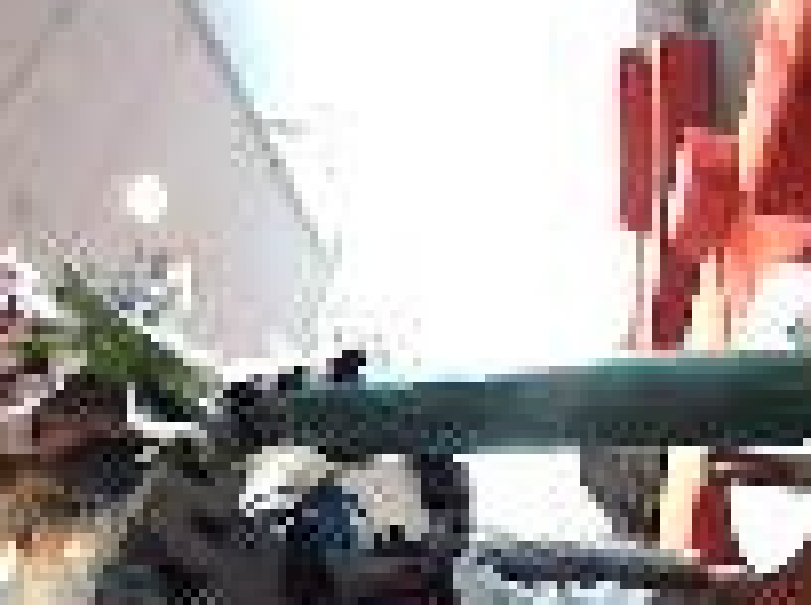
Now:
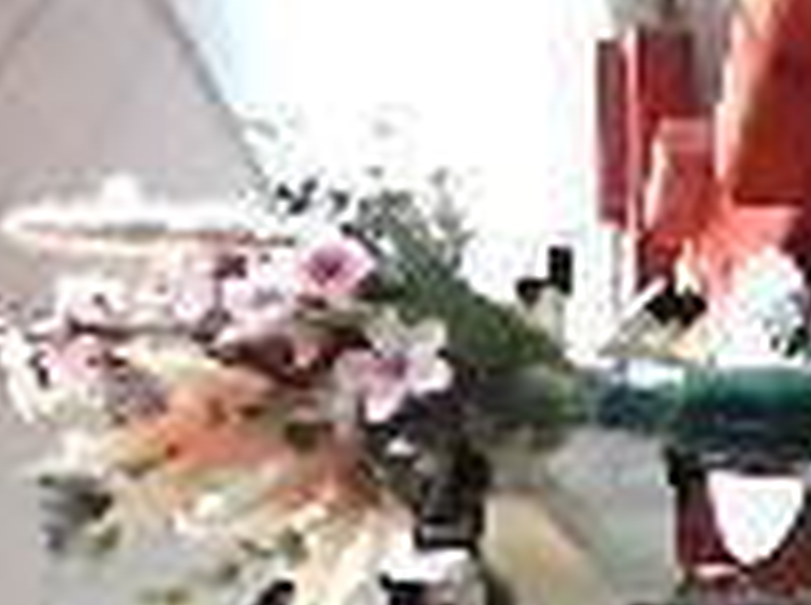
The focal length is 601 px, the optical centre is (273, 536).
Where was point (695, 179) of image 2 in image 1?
[719, 190]
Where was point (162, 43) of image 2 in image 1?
[188, 42]
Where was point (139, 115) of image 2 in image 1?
[164, 113]
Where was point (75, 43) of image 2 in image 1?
[102, 42]
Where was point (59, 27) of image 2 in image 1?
[86, 26]
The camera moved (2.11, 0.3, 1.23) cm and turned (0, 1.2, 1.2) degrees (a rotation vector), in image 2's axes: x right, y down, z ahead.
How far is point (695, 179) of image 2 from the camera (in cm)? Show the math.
Match in image 1: (719, 190)
Lens distortion: too large to triangulate
Estimated depth ≈ 169.9 cm
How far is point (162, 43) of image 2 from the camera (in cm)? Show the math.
Match in image 1: (188, 42)
Lens distortion: too large to triangulate
Estimated depth ≈ 268.1 cm
